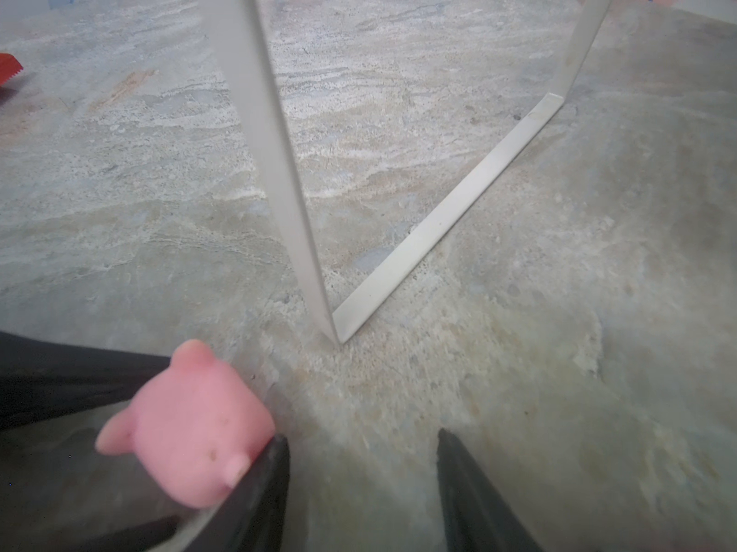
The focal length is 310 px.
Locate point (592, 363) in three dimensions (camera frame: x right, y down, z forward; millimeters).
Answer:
(81, 30, 114)

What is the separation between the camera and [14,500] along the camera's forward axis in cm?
9.4

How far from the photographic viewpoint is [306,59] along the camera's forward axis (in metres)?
0.237

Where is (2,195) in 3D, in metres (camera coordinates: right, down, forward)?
(-0.201, -0.042, 0.165)

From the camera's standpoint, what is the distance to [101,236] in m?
0.149

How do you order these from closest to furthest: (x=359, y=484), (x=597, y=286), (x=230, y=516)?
(x=230, y=516), (x=359, y=484), (x=597, y=286)

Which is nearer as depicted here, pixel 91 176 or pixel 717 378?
pixel 717 378

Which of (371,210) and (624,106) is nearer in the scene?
(371,210)

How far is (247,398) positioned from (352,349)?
0.041 m

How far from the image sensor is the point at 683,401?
0.108m

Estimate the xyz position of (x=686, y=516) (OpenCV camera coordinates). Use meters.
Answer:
(0.092, 0.065, 0.092)

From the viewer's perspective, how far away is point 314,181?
166mm

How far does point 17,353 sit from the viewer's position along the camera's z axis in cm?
7.5

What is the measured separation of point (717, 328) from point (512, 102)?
0.153m

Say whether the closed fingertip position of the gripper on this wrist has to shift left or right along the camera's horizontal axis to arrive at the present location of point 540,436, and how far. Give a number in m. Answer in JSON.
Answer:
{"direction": "right", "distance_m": 0.059}

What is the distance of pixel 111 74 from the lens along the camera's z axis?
232mm

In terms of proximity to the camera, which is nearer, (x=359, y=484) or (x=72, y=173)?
(x=359, y=484)

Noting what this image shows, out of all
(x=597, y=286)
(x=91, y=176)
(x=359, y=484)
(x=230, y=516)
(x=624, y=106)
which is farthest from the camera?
(x=624, y=106)

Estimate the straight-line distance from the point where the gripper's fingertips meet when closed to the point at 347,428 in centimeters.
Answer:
1.1

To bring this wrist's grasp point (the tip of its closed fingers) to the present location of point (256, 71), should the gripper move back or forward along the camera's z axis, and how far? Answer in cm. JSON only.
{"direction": "back", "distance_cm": 5.4}

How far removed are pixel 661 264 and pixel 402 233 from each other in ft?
0.367

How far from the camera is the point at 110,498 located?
94 mm

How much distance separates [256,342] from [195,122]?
15.5cm

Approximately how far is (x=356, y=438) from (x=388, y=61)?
241mm

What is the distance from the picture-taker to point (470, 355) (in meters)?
0.116

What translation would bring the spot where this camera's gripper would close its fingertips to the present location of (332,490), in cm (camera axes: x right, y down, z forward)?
(-0.8, 1.2, 0.1)
